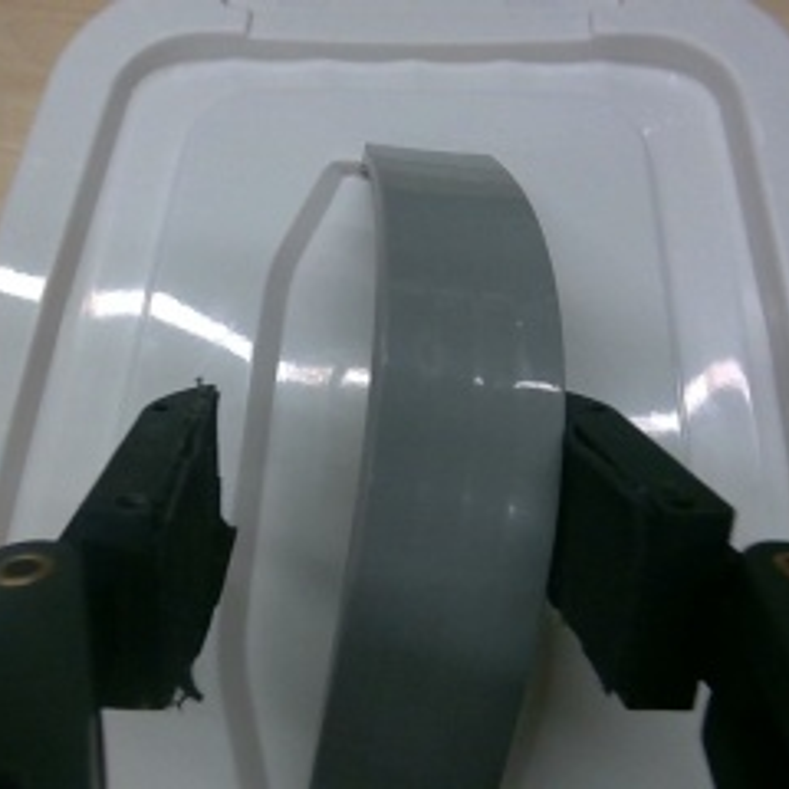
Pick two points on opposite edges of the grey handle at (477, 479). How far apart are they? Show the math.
Real size ≈ 2.1 cm
Edge pixels: (363, 468), (556, 487)
Size in pixels = sqrt((556 - 363)^2 + (487 - 468)^2) = 194 px
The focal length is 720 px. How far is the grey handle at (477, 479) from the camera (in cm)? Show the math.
Depth = focal length * real size / size in pixels = 720 * 2.1 / 194 = 7.8 cm
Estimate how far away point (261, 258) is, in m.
0.145
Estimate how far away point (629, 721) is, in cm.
10.9
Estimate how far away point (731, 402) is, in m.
0.130
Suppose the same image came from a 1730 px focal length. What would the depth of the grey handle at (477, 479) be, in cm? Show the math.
Depth = focal length * real size / size in pixels = 1730 * 2.1 / 194 = 18.7 cm
